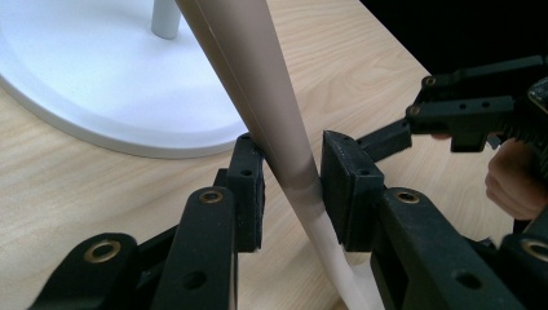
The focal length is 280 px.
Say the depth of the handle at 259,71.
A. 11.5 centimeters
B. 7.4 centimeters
B
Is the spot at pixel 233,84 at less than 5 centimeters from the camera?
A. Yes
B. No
B
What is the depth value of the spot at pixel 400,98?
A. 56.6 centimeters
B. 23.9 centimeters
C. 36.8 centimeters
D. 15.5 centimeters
C
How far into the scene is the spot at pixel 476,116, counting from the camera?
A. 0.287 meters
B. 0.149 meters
B
